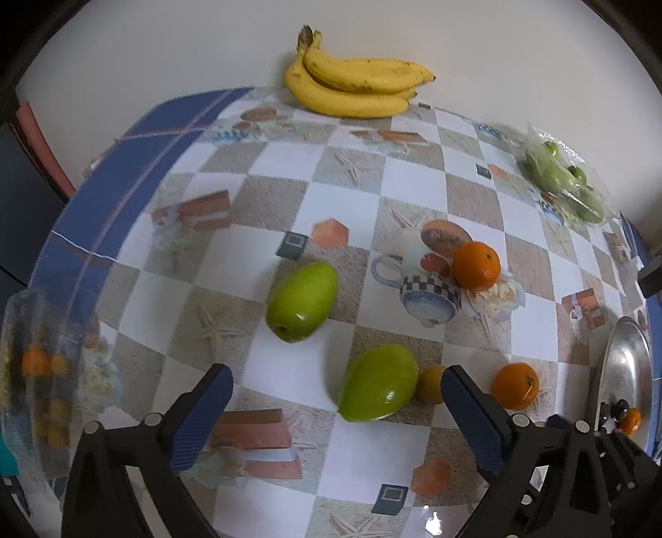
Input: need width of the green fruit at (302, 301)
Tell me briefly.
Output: 3.4 centimeters, roughly.
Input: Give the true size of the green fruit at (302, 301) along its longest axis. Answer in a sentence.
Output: I make the green fruit at (302, 301) about 5.5 centimeters.
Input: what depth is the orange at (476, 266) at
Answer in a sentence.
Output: Its depth is about 16.2 centimeters.
